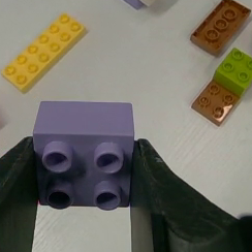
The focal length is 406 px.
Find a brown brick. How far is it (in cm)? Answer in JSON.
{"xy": [221, 24], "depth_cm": 41.7}
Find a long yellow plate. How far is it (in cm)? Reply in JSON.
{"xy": [44, 51], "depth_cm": 41.4}
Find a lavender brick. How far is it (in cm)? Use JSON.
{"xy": [82, 132], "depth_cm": 12.2}
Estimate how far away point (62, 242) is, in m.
0.343
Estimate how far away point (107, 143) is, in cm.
12.3
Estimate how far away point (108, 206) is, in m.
0.133
